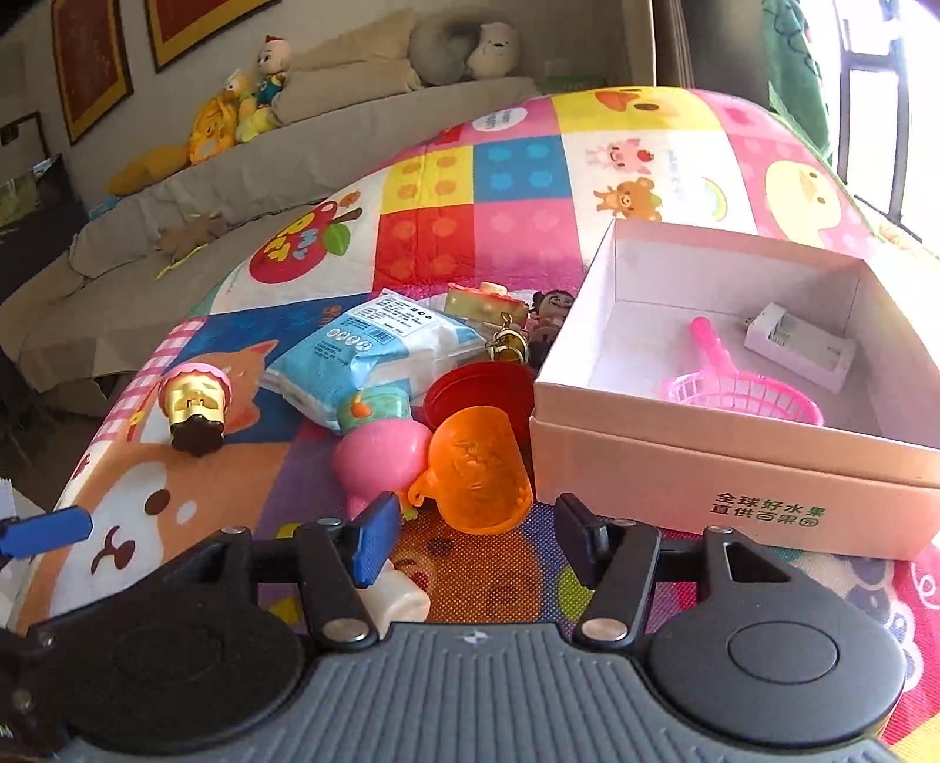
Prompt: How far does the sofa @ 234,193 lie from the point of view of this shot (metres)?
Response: Somewhere near 1.178 metres.

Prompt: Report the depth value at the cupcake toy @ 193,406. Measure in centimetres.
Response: 23.3 centimetres, roughly.

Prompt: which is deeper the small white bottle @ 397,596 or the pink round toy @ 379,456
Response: That's the pink round toy.

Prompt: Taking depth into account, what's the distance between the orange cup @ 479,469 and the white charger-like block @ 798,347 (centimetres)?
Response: Around 22.1 centimetres.

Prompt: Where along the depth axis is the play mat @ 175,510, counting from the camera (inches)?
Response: It's 8.5 inches away.

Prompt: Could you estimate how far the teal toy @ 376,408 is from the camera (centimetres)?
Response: 20.7 centimetres.

